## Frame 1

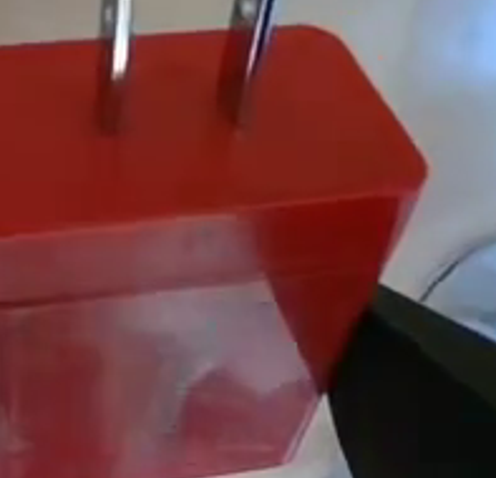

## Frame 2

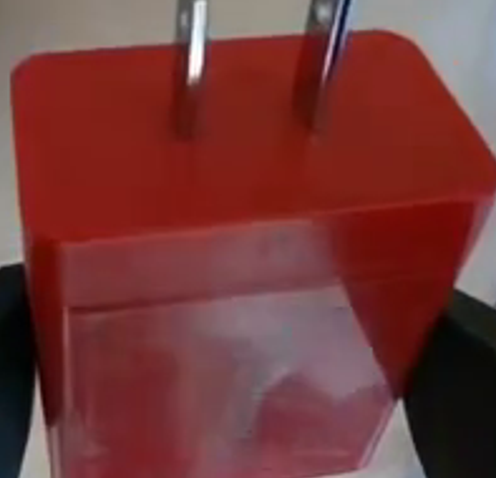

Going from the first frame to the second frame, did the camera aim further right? no
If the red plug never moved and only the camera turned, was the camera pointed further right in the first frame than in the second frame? yes
